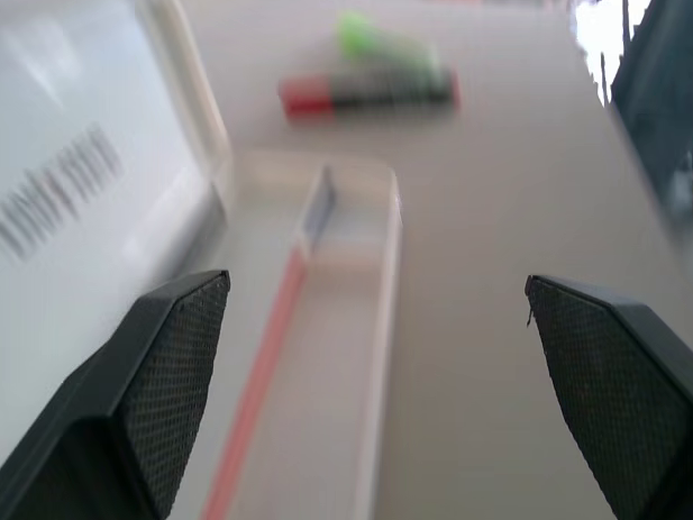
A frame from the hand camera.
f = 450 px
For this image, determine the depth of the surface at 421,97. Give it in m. I'd say 0.380 m.
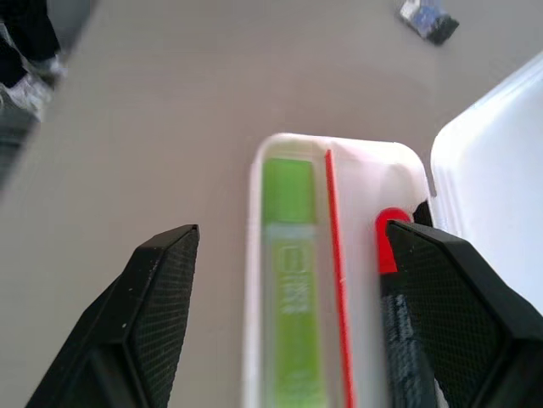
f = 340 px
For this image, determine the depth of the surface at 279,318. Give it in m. I'd say 0.161 m.
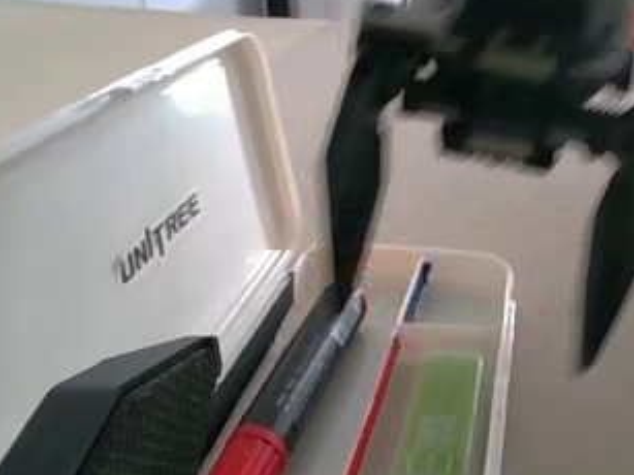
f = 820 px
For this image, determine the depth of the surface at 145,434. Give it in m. I'd say 0.081 m.
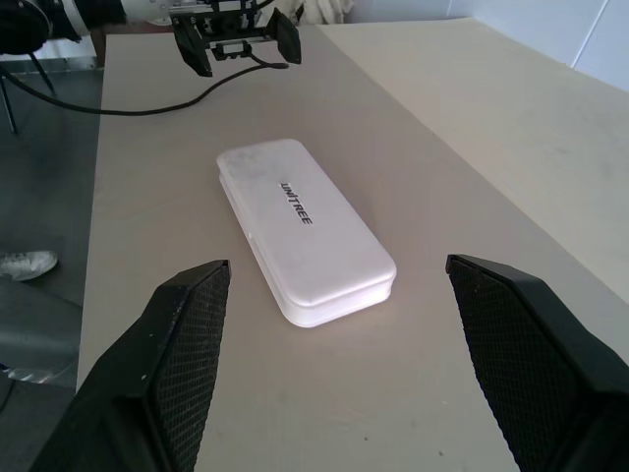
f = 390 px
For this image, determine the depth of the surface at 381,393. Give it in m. I'd say 0.255 m.
